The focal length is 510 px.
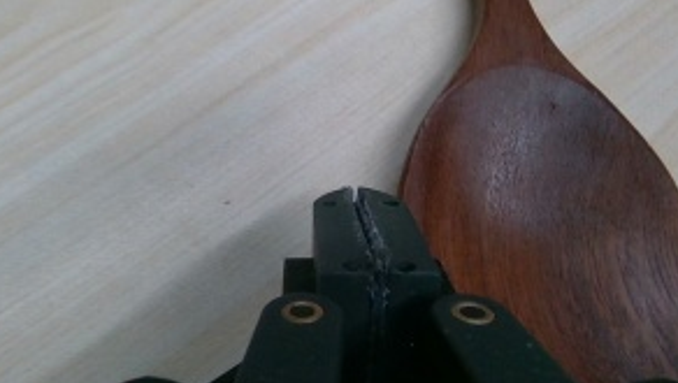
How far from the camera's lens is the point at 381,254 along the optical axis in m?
0.083

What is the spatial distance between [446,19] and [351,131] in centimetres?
5.2

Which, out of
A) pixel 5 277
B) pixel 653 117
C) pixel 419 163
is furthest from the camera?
pixel 653 117

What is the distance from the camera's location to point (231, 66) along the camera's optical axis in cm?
13.9

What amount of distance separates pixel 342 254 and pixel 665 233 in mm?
103

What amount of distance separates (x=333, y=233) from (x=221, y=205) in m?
0.046

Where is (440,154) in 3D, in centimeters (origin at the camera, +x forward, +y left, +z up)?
(13.7, -2.7, 1.0)

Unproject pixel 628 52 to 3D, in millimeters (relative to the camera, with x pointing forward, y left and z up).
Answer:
(168, -93, 45)

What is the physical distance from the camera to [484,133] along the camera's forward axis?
140mm

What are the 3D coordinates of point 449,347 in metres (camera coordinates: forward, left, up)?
(0.065, -0.014, -0.020)

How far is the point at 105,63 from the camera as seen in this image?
0.435 ft

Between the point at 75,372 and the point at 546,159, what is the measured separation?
128 millimetres

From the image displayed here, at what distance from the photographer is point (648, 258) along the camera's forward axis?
0.442ft

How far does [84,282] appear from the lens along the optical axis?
113 mm

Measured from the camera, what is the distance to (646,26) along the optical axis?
0.174m

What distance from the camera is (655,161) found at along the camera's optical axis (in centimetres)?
14.5

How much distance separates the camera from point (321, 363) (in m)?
0.061

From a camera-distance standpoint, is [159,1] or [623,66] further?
[623,66]

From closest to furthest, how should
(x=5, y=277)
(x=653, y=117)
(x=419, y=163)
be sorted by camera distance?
(x=5, y=277)
(x=419, y=163)
(x=653, y=117)

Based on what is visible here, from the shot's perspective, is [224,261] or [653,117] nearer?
[224,261]

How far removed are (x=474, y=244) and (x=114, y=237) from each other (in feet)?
0.274

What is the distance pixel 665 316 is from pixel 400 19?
0.356ft

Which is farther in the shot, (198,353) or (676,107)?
(676,107)
